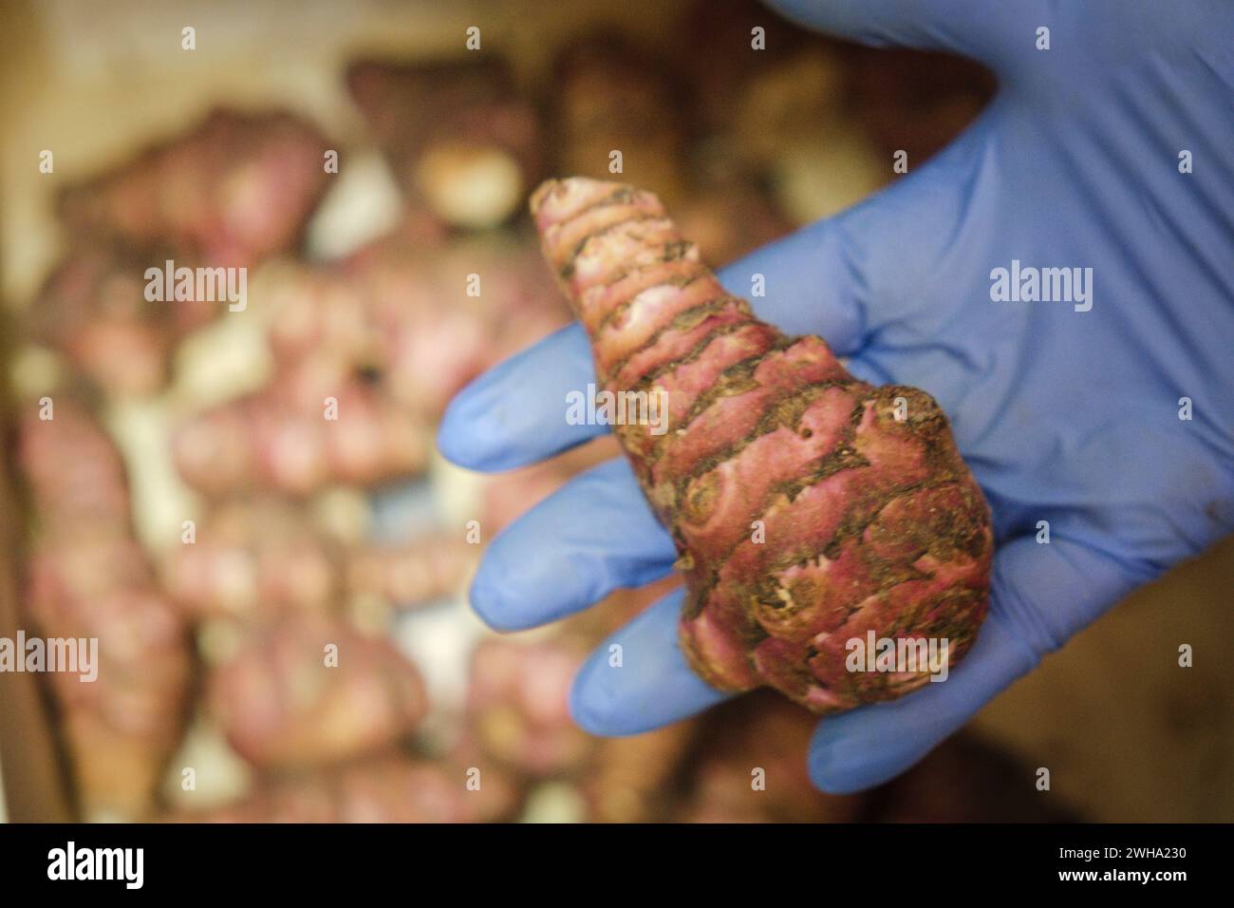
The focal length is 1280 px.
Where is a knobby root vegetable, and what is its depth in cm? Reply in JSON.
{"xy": [773, 467], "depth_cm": 22.3}
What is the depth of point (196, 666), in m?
0.32
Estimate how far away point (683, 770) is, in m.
0.30
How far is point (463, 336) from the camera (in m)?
0.30
